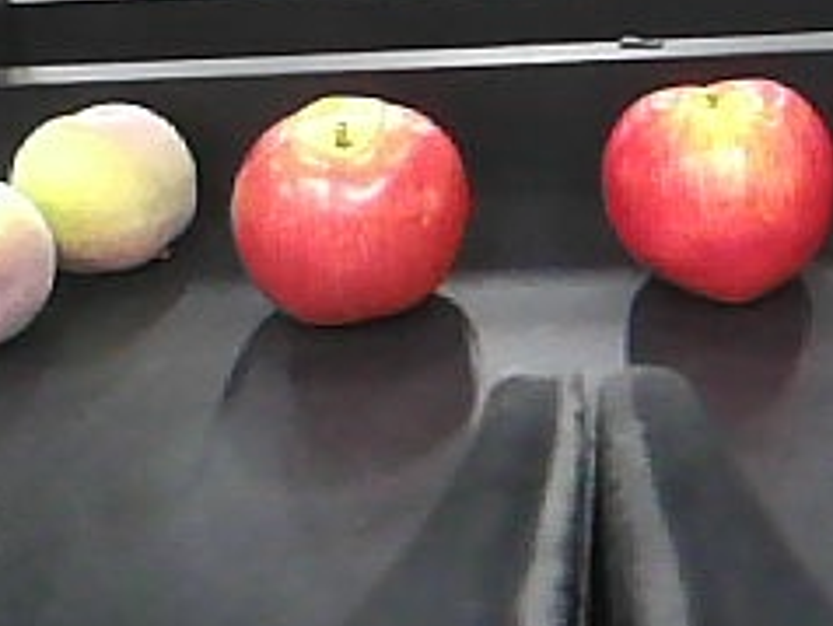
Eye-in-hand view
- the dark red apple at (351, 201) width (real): 97 millimetres.
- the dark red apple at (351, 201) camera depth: 688 millimetres.
